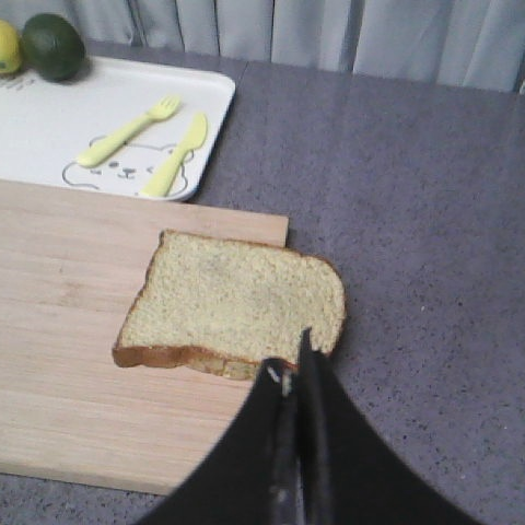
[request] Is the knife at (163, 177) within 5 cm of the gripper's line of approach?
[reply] no
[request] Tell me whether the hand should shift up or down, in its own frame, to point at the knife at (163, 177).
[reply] down
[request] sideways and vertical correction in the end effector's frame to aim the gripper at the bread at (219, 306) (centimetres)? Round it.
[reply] left 5 cm, then down 9 cm
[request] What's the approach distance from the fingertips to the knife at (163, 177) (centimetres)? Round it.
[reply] approx. 40 cm
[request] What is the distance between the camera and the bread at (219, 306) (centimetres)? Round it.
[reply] approx. 36 cm
